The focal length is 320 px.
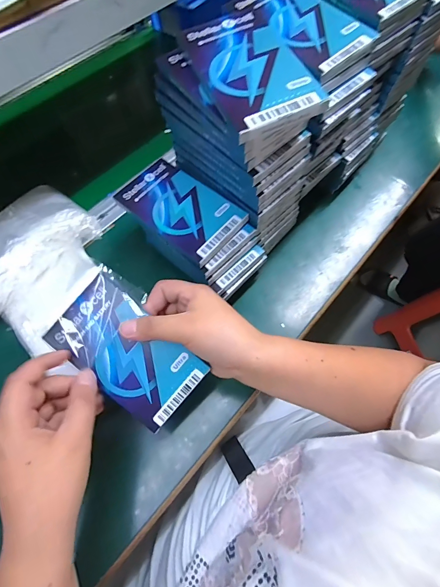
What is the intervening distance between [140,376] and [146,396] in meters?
0.02

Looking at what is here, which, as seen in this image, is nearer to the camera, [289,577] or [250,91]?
[289,577]

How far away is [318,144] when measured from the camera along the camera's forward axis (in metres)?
0.33

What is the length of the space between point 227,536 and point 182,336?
0.647ft

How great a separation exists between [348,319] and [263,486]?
1025 millimetres

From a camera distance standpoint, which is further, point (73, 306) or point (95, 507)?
point (95, 507)

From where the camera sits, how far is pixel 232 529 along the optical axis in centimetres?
29.6

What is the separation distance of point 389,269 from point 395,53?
977 mm

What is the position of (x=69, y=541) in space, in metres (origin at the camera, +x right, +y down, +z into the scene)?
(-0.105, 0.173, 0.221)

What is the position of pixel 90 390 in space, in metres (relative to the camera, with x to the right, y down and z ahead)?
(-0.108, 0.080, 0.261)

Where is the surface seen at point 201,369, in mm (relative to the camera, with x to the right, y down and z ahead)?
(-16, 69, 285)

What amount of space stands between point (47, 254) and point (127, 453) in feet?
0.84

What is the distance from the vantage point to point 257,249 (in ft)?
1.19

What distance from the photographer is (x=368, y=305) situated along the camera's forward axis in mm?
1191

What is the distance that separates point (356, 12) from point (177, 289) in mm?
312

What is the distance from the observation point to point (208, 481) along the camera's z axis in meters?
0.38

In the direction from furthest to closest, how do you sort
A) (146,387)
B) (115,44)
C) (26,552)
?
(115,44)
(146,387)
(26,552)

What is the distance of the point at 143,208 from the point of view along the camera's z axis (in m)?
0.34

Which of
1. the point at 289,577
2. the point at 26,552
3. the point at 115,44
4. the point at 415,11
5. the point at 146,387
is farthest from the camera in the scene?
the point at 115,44

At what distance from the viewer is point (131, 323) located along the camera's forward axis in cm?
27.5

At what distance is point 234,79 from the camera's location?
0.25m

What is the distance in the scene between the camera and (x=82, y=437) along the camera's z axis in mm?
239

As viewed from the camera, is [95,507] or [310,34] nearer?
[310,34]
